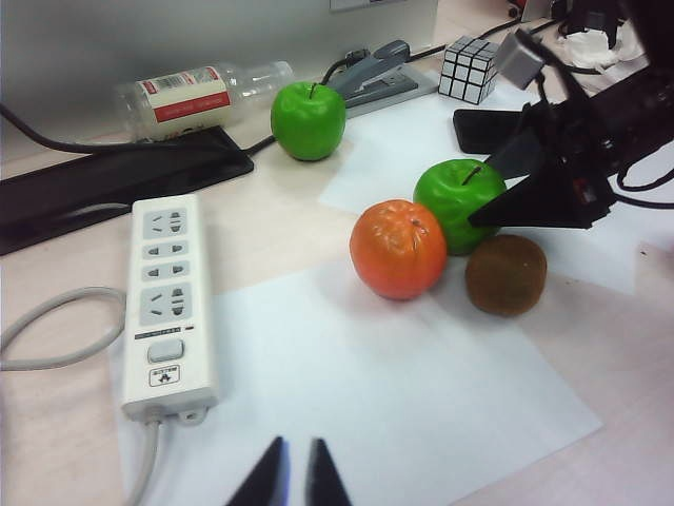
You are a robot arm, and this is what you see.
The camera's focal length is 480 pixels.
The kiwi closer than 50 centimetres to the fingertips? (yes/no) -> Yes
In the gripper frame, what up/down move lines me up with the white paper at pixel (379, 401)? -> 17.1 centimetres down
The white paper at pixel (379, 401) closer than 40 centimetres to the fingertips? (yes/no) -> Yes
